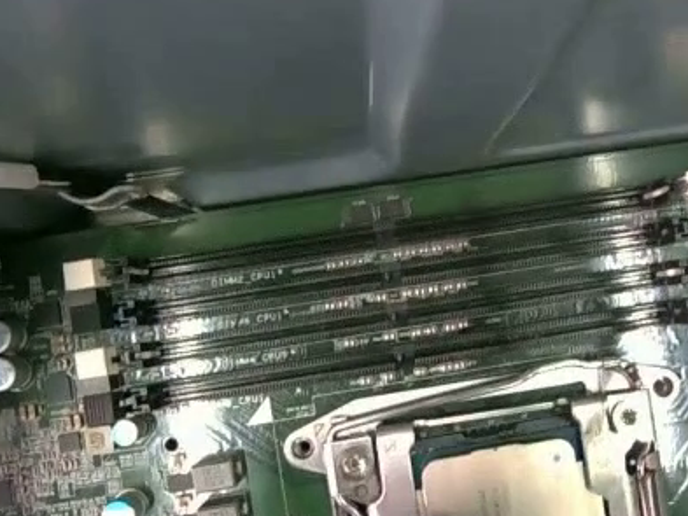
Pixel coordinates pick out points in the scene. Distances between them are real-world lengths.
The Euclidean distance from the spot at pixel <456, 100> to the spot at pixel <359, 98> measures 0.017 m.
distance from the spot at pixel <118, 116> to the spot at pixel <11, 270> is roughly 0.082 m
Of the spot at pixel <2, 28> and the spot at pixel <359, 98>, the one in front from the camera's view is the spot at pixel <2, 28>.
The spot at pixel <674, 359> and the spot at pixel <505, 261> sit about 0.052 m from each other.
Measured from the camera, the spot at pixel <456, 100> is 0.125 m away.
